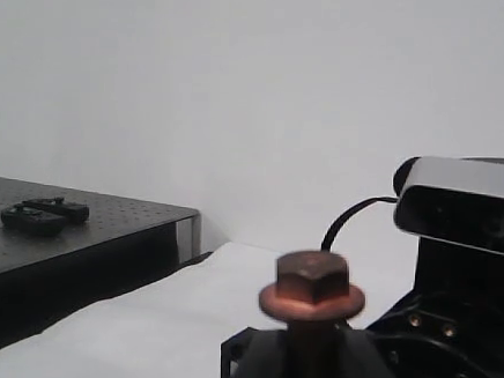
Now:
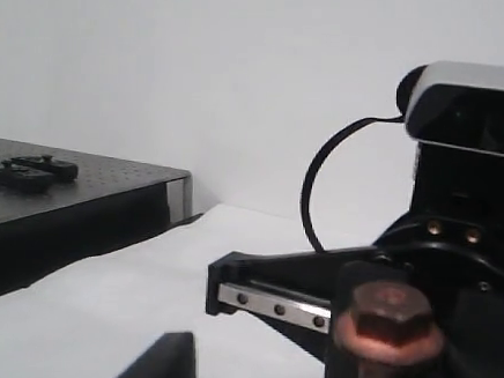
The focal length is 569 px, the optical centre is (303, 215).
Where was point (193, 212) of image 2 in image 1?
[202, 249]
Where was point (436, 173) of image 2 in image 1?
moved
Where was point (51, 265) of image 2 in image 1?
[62, 309]
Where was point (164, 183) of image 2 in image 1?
[173, 222]
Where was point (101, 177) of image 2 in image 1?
[111, 218]
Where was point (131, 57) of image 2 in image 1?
[140, 98]
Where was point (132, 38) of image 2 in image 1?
[141, 81]
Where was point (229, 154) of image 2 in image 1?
[237, 192]
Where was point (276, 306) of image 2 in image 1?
moved
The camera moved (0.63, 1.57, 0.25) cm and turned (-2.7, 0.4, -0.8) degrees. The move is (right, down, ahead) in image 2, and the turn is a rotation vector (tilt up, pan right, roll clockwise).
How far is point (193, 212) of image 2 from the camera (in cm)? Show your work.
Match in image 1: (202, 249)
Lens distortion: small
Without the rotation = (202, 249) rotated by (2.7, -0.4, 0.8) degrees = (198, 221)
Shift in y = 221 − 212 = 9 px, too small to triangulate
Depth ≈ 93.1 cm
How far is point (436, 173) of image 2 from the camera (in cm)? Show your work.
Match in image 1: it moved, so can't triangulate
Depth ≈ 20.6 cm
